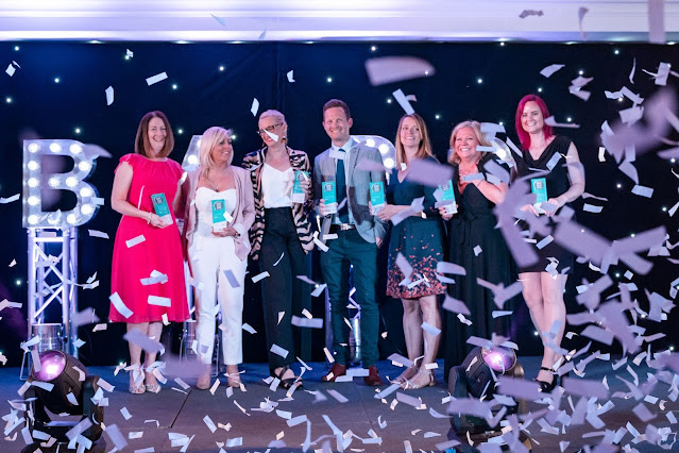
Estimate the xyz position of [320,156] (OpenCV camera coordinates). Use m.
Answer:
(-0.12, -0.43, 4.77)

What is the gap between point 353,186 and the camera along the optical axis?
15.4ft

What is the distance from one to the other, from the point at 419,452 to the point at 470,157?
196 centimetres

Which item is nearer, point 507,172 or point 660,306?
point 507,172

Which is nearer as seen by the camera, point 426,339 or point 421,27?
point 426,339

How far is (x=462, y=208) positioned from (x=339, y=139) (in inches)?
33.5

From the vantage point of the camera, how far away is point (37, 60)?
18.8 ft

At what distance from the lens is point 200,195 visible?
4570 millimetres

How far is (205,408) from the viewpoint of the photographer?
4.08 m

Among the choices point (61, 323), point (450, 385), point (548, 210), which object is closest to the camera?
point (450, 385)

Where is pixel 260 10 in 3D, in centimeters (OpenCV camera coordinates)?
(-57, -156, 562)

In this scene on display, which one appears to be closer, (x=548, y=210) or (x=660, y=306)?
(x=548, y=210)

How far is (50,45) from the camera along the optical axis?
5.75 m

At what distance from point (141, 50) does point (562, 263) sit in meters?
3.44

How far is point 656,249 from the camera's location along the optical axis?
6074 millimetres

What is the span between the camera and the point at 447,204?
4359 millimetres

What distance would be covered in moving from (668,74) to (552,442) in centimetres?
393

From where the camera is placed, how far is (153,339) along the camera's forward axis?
4.62m

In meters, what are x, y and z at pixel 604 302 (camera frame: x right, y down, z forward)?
(2.08, 0.60, 6.11)

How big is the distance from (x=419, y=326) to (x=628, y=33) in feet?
9.52

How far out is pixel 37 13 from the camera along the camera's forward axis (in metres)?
5.55

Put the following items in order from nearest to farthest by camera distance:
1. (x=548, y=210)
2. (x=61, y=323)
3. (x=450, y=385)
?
(x=450, y=385) → (x=548, y=210) → (x=61, y=323)

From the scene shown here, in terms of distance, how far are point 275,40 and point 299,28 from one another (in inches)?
9.6
